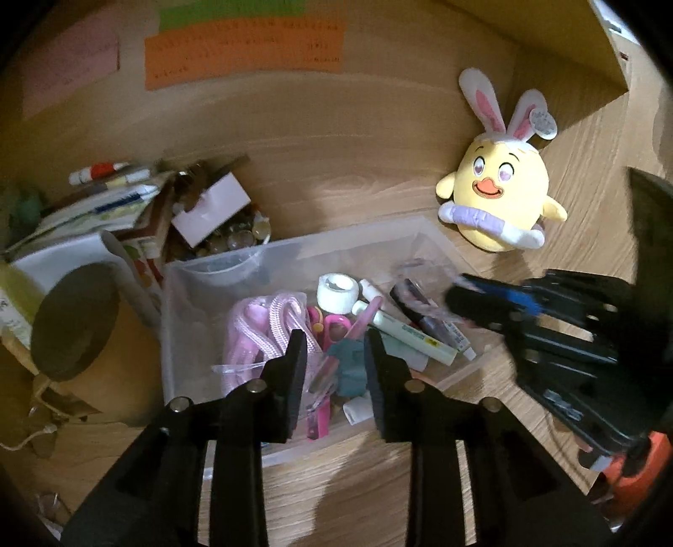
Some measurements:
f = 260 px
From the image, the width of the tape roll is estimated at 3.9 cm.
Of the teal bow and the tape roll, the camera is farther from the tape roll.
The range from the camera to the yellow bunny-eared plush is 28.4 cm.
